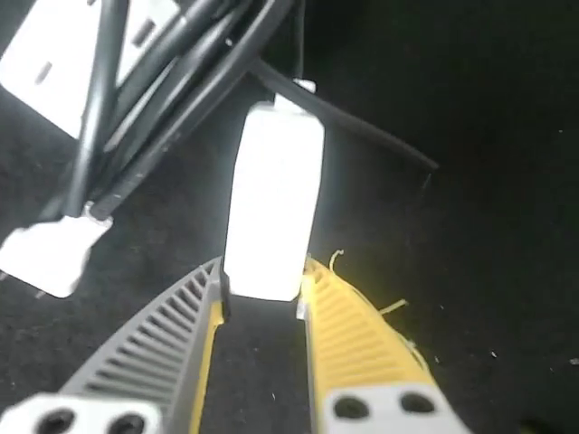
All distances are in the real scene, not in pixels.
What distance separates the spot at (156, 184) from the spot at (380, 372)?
Around 8.1 cm.

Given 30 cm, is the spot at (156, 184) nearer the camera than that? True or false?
True

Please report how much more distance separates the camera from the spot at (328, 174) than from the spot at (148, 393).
4.6 cm farther.

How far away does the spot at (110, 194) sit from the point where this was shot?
Estimated at 11.0 cm.

